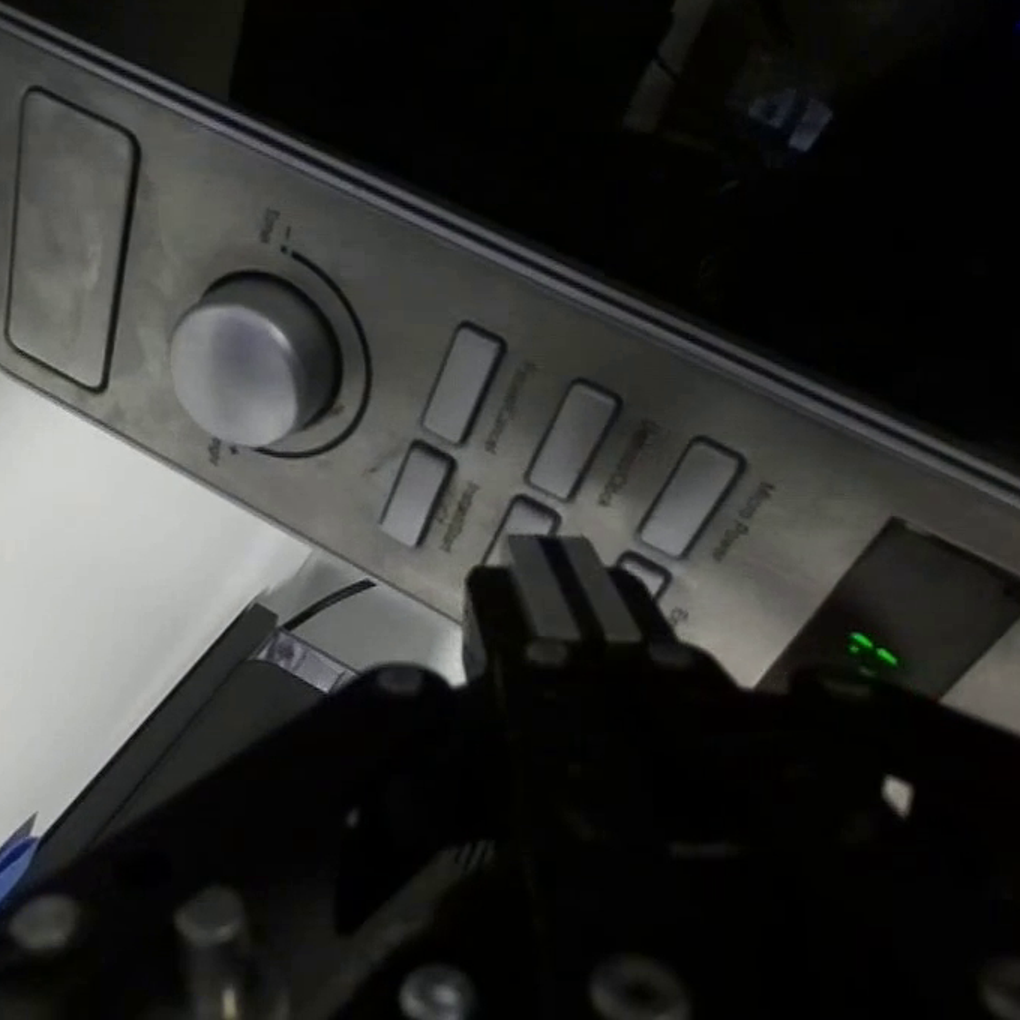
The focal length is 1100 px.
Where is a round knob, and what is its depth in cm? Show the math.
Location: (255, 360)
Opposite edges: (192, 419), (313, 309)
Size in the image = sqrt((313 - 192)^2 + (419 - 309)^2) = 164 px
Real size ≈ 3.1 cm
Distance = focal length * real size / size in the image = 1100 * 3.1 / 164 = 20.8 cm
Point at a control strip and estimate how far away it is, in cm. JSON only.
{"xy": [335, 261], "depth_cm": 18.7}
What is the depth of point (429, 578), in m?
0.212
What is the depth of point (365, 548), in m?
0.215
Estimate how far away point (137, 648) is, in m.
0.480
